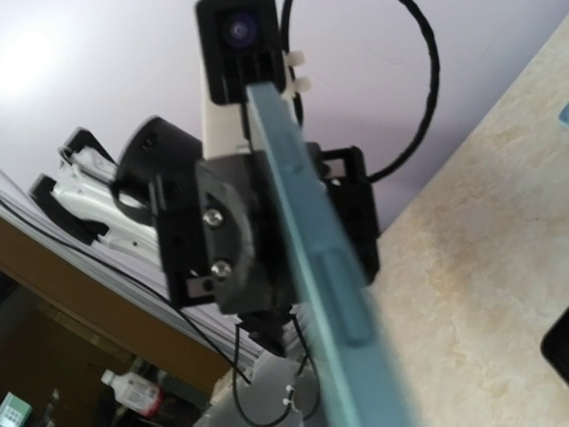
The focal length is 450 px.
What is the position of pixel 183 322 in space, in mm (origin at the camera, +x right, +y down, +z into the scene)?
(-180, 203, 825)

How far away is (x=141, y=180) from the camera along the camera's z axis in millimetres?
265

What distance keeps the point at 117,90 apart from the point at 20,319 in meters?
5.537

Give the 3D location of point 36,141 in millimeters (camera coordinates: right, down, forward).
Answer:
(-427, -126, 734)

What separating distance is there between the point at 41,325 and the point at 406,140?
5.662m

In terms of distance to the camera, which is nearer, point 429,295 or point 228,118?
point 228,118

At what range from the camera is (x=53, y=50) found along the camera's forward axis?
2.142ft

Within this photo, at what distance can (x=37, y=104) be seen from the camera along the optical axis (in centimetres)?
70.0

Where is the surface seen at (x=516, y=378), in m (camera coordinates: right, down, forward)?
(0.185, 0.128, 0.318)

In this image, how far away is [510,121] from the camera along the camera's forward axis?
0.544m

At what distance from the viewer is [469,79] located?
62.7 centimetres

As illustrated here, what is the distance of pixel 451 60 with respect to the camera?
0.617 meters

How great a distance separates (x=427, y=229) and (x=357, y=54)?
265mm

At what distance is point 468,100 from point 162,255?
589mm

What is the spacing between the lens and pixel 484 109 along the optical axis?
649 mm

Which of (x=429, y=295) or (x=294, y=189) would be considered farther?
(x=429, y=295)

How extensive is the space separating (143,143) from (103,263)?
594 millimetres

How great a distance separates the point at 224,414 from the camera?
82.4 cm

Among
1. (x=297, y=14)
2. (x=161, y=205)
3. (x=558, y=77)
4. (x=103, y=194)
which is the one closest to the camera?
(x=161, y=205)

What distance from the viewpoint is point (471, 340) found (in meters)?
0.391

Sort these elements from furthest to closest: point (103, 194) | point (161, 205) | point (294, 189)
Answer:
1. point (103, 194)
2. point (161, 205)
3. point (294, 189)
